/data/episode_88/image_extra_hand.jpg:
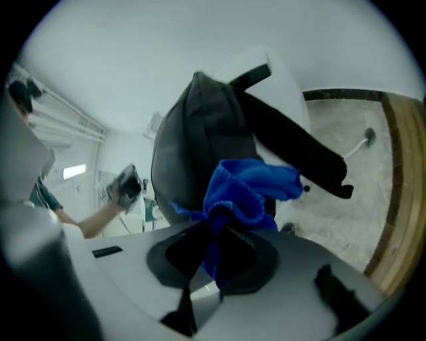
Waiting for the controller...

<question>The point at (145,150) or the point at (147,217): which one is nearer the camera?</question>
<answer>The point at (147,217)</answer>
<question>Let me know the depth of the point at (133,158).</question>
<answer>3.02 m</answer>
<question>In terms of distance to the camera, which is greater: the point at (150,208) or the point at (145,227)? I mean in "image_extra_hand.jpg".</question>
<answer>The point at (145,227)</answer>
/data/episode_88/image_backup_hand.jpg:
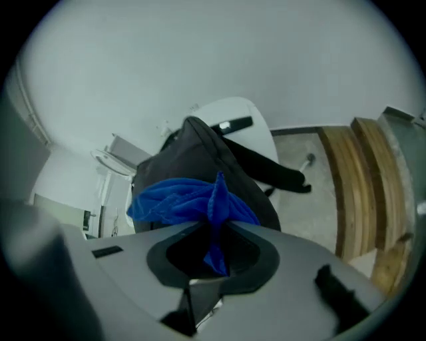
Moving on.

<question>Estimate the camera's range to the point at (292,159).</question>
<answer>0.69 m</answer>
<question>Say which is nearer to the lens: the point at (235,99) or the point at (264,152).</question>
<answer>The point at (264,152)</answer>
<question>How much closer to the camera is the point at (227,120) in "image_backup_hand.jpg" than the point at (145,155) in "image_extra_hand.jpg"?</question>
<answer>2.89 m</answer>
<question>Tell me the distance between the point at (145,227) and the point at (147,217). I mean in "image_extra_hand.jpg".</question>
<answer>1.31 m</answer>
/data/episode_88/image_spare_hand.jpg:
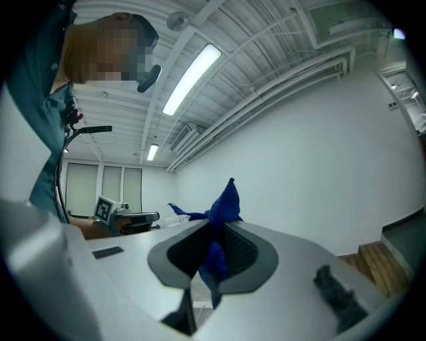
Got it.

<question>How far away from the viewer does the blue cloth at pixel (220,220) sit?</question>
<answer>0.10 m</answer>
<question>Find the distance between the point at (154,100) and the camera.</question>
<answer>1.26 m</answer>
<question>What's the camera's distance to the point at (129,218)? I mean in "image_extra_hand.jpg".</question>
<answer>3.13 m</answer>
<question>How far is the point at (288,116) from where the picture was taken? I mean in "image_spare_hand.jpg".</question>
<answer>1.24 m</answer>
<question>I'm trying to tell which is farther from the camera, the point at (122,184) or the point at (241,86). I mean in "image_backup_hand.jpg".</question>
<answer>The point at (122,184)</answer>
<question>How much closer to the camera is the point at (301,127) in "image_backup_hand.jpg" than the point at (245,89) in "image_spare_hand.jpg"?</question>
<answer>0.76 m</answer>
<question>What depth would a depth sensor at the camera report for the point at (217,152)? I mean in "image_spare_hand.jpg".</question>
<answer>2.39 m</answer>
